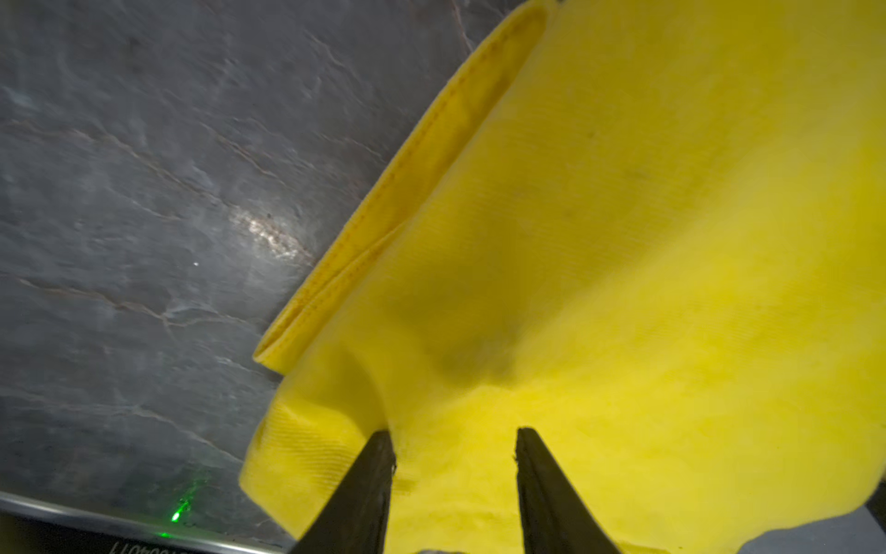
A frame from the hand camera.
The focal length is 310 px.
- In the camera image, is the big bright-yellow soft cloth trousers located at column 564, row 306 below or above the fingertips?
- The big bright-yellow soft cloth trousers located at column 564, row 306 appears above the fingertips in the camera image.
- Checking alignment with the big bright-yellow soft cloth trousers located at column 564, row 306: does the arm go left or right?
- The big bright-yellow soft cloth trousers located at column 564, row 306? right.
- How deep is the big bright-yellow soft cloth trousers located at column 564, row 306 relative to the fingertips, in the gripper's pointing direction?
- Around 3.1 centimetres to go.
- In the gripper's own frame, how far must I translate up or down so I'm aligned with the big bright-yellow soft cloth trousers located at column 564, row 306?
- The TCP, moving up or down in the end effector's frame to center on the big bright-yellow soft cloth trousers located at column 564, row 306, needs to go 2.9 centimetres up.
